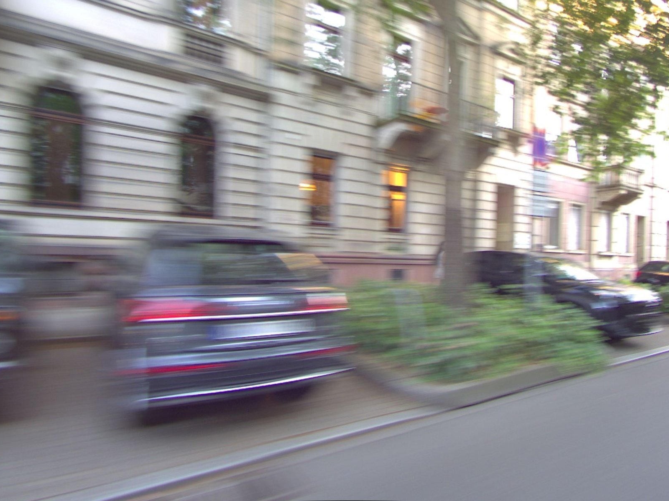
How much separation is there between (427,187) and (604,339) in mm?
6653

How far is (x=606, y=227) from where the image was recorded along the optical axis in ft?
61.0

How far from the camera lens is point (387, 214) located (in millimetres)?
12329

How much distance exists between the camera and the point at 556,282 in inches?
287

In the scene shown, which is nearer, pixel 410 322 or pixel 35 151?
pixel 410 322

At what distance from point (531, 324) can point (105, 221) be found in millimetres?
7726

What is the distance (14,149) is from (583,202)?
19.4 metres

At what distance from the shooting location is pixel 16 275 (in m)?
4.09

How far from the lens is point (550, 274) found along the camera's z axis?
7.43 m

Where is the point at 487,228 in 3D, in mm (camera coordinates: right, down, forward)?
(5293, -749, 14021)

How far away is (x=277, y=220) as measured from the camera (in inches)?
392

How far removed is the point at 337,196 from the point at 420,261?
3370 mm

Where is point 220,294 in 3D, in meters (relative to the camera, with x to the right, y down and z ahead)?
(-0.84, 0.32, 3.10)

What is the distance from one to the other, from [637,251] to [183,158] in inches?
879

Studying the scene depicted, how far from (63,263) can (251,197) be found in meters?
3.87

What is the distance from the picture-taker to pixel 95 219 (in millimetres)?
8139

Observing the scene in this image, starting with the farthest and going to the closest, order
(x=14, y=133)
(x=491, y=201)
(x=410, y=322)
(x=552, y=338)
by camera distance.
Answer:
(x=491, y=201)
(x=14, y=133)
(x=552, y=338)
(x=410, y=322)

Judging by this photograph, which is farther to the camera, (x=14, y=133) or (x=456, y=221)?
(x=14, y=133)

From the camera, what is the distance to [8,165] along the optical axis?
748 cm

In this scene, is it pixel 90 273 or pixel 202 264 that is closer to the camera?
pixel 202 264

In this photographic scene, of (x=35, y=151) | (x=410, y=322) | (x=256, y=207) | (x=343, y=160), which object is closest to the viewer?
(x=410, y=322)

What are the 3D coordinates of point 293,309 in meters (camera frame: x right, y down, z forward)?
(-0.33, 0.46, 3.32)

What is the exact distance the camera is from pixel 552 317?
5663 millimetres
